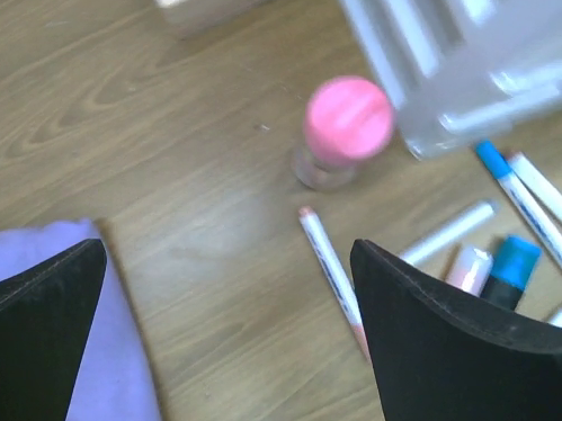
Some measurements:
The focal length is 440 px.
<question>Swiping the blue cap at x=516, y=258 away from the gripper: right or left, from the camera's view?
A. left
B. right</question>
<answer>B</answer>
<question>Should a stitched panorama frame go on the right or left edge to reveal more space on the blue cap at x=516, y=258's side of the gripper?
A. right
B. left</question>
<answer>A</answer>
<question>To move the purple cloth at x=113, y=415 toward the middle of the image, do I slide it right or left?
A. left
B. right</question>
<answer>B</answer>
